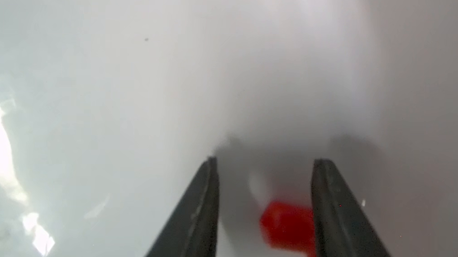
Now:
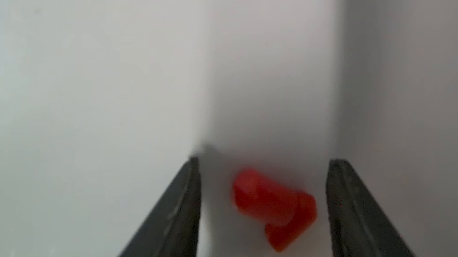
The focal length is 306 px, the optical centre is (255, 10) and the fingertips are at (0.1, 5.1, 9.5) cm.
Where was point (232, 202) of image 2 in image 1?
[263, 241]
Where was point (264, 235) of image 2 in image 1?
out of view
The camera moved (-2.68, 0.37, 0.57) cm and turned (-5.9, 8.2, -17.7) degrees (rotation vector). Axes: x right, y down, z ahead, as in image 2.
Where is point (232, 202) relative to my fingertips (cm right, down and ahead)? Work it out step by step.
In image 1: (263, 241)
Lens distortion: small
Corrected for the turn = (263, 241) rotated by (5.9, -8.2, 17.7) degrees = (158, 185)
Disparity in x = 158 - 232 = -74 px
Pixels from centre = 158 - 255 = -97 px
Depth = (focal length × move right - pixels from centre × move ahead) / disparity = (306 × (-2.68) - (-97) × 0.57) / (-74) = (-820.08 - (-55.29)) / (-74) = -764.79 / (-74) = 10.3 cm
Right of the camera ≈ -0.8 cm
Down from the camera ≈ 6.1 cm
From the fingertips = (right, down, depth) - fingertips = (-0.8, 6.1, 10.3) - (0.1, 5.1, 9.5) = (-0.9, 1.0, 0.8) cm
Between the fingers? maybe
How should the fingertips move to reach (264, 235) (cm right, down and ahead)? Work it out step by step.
In image 1: out of view, so can't triangulate
Depth ≈ 11.3 cm
Right of the camera ≈ 0.3 cm
Down from the camera ≈ 7.8 cm
From the fingertips = (right, down, depth) - fingertips = (0.3, 7.8, 11.3) - (0.1, 5.1, 9.5) = (0.2, 2.7, 1.8) cm
Between the fingers? no
